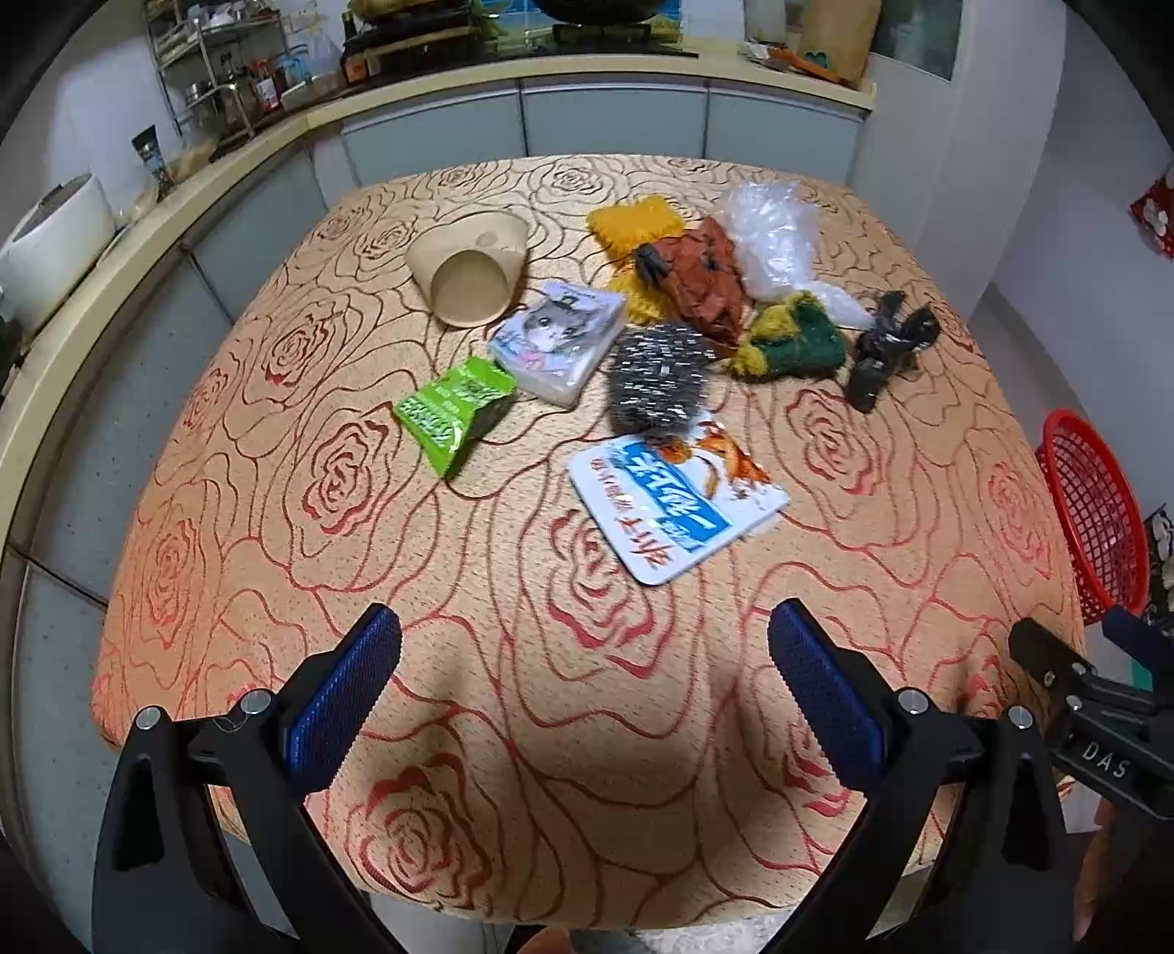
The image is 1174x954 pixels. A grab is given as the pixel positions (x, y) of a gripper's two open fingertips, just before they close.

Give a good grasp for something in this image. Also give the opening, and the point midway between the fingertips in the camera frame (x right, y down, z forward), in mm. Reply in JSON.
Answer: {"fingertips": [[407, 284], [536, 250]], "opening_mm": 90, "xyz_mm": [-74, -144, 269]}

